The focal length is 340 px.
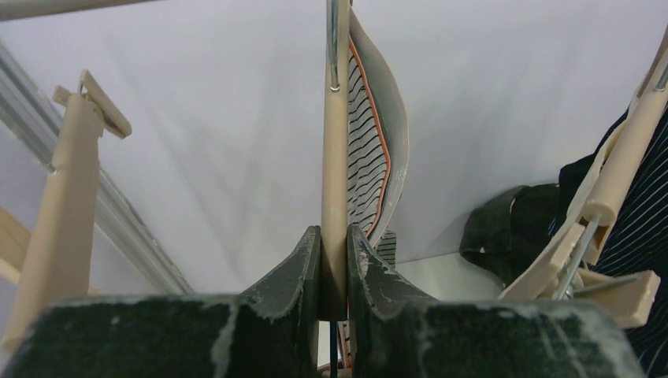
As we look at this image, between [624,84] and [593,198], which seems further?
[624,84]

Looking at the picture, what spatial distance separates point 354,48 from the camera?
6.04 inches

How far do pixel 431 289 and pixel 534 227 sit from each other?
0.694 feet

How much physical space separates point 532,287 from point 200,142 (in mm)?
421

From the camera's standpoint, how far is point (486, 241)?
0.546 meters

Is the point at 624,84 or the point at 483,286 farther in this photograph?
the point at 483,286

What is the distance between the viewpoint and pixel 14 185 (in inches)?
13.49

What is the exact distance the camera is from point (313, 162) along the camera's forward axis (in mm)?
489

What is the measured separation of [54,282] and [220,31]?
0.302 meters

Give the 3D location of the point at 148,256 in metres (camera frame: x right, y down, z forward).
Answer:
(-0.295, 0.102, 0.522)

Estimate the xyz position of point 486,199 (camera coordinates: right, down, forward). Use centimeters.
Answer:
(25.7, 1.7, 59.4)

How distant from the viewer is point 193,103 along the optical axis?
0.405 m

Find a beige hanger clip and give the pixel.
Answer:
(334,181)

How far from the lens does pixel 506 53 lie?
425 mm

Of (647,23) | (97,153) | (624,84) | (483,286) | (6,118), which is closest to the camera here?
(97,153)

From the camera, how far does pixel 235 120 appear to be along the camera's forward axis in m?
0.428

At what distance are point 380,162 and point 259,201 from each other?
1.267 ft

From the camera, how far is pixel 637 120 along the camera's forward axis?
0.482ft
